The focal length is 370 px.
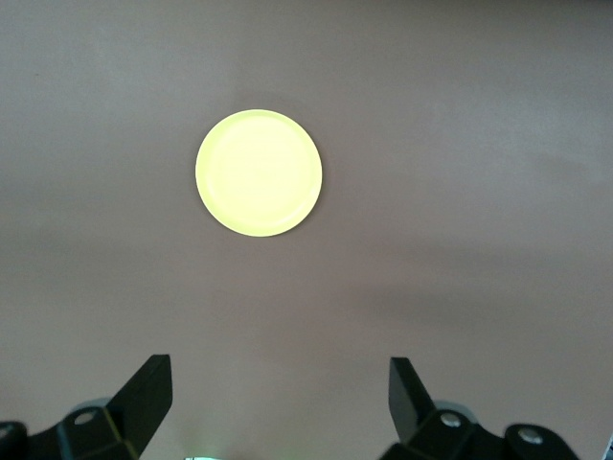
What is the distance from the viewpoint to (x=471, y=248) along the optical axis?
591mm

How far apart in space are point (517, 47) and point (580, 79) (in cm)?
10.7

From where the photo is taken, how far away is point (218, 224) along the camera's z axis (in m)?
0.577

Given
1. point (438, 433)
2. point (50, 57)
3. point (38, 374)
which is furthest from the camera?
point (38, 374)

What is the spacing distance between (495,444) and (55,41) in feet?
2.183

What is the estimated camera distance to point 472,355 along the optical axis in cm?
63.1

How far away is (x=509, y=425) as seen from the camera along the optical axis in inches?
26.05

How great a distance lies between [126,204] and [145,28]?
25.4 centimetres

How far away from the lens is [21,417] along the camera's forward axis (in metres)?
0.645

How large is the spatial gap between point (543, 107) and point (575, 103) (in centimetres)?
4.7

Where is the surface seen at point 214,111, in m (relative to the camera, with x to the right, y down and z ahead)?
(-0.138, -0.175, 0.539)

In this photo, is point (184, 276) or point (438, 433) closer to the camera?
point (438, 433)

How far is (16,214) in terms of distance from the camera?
56.7cm

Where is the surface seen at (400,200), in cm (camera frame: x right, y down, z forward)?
(14.2, -4.7, 57.3)

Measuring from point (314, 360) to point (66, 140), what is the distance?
51.9 cm

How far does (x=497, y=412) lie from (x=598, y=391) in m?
0.180

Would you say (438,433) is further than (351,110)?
No

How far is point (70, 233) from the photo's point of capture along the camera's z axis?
57.5 centimetres

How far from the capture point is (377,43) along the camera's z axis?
1.716ft

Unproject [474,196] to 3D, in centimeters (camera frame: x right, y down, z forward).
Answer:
(25.7, -5.4, 57.3)

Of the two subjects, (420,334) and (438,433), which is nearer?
(438,433)

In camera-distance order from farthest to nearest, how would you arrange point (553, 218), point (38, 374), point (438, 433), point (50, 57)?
point (38, 374) → point (553, 218) → point (50, 57) → point (438, 433)

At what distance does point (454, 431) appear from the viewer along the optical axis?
0.327ft
